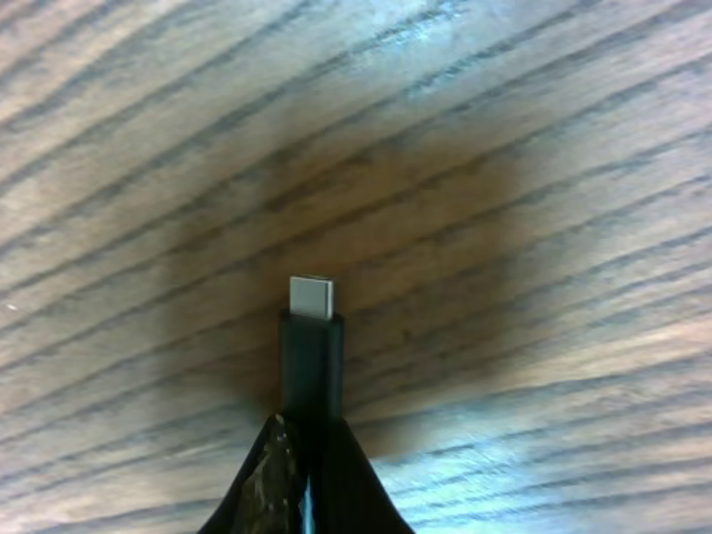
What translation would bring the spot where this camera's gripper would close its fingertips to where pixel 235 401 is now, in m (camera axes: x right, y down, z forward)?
(-0.017, -0.007, 0.002)

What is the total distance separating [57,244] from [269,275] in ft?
0.140

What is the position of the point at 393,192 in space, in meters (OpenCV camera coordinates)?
(0.007, -0.013, 0.086)

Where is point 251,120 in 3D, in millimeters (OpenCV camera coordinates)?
(-19, -26, 84)

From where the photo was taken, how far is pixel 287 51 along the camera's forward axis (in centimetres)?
8.1

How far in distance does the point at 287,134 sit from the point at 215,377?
0.050 metres

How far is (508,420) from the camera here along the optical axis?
0.095 meters

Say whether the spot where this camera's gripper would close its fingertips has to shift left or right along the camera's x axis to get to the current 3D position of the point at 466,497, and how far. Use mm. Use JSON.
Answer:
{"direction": "right", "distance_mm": 30}

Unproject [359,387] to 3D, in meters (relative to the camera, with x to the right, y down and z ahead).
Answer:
(0.001, 0.024, 0.095)

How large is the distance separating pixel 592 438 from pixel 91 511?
0.354ft

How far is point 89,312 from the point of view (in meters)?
0.093

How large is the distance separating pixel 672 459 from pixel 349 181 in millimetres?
81

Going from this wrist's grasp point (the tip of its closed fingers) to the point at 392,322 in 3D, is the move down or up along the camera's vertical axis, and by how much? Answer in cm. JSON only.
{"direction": "up", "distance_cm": 2.4}

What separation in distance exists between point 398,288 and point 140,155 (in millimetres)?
54

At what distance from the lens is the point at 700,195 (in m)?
0.085

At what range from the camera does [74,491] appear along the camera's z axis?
10.3 cm

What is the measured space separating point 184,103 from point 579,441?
0.098m

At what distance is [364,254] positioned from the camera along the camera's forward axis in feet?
0.291

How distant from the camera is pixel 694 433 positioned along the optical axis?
95 mm

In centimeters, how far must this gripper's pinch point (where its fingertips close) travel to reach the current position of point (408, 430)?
1.8

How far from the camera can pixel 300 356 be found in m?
0.087

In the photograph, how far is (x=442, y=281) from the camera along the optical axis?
89mm
